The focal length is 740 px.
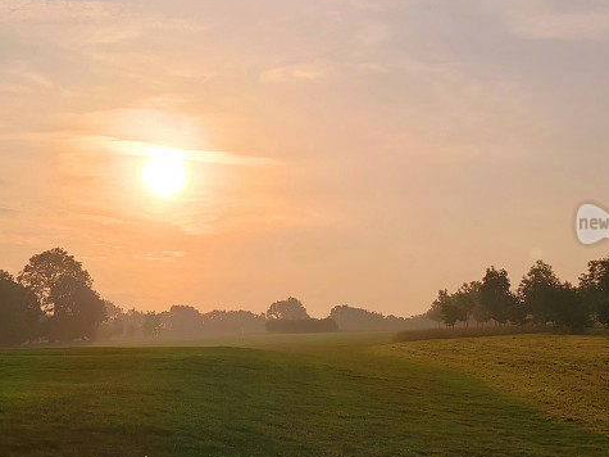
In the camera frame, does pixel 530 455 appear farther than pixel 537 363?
No

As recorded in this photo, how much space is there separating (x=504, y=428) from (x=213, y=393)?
53.0ft

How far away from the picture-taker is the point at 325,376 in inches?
2213

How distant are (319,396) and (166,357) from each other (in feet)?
66.2

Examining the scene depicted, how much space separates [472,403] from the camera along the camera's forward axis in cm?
4792

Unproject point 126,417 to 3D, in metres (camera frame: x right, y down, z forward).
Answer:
(-7.19, 7.69, 30.66)

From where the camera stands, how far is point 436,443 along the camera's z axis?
115 ft

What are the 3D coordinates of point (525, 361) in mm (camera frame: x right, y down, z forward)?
(21210, 12809, 70398)

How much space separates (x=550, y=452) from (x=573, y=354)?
132 feet

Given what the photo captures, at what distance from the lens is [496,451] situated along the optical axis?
3459 centimetres

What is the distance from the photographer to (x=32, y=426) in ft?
89.8

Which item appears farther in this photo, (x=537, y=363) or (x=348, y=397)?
(x=537, y=363)

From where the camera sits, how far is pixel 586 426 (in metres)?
41.1

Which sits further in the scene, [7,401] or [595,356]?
[595,356]

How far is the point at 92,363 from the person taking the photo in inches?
2171

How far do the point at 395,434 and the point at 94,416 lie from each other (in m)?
14.2

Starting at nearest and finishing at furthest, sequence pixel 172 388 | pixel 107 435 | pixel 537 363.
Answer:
pixel 107 435, pixel 172 388, pixel 537 363

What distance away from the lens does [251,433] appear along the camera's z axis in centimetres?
3175

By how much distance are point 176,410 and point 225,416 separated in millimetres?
2235

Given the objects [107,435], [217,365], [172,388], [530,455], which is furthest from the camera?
[217,365]

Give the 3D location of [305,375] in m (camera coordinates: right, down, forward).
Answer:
(0.14, 11.06, 55.97)

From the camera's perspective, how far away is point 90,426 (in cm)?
2850

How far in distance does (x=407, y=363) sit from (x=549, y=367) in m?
13.8
